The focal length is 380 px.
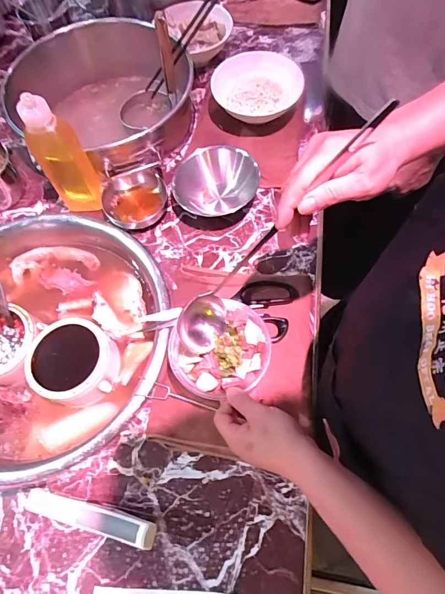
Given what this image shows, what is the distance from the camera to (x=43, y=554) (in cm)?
48.4

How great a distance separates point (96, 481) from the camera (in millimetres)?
516

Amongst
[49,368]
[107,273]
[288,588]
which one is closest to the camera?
[288,588]

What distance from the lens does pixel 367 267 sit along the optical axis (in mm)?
1153

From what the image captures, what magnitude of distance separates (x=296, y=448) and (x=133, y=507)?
0.823ft

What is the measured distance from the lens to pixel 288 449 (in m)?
0.398

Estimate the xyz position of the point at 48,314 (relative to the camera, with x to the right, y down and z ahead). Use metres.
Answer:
(-0.311, 0.032, 0.671)

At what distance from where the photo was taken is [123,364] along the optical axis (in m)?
0.631

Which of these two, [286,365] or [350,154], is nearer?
[350,154]

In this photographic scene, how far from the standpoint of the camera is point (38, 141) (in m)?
0.566

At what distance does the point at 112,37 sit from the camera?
31.03 inches

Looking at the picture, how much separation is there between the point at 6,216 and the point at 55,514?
0.529 m

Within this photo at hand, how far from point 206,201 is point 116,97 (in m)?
0.394

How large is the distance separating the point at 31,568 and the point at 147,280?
43.0cm

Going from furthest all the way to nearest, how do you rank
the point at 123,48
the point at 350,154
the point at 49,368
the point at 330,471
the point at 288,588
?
the point at 123,48 → the point at 49,368 → the point at 288,588 → the point at 330,471 → the point at 350,154

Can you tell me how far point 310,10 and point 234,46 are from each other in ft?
0.701

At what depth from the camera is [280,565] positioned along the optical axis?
0.466 m

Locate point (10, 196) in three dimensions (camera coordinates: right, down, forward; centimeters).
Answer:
(-40.5, -19.1, 71.9)

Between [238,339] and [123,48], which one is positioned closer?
[238,339]

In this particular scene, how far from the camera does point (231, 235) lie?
66.5cm

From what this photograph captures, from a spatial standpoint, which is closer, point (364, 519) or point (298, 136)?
point (364, 519)

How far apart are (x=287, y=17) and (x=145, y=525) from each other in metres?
1.064

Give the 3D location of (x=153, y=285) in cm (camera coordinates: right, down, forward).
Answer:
(-11.9, -1.9, 64.8)
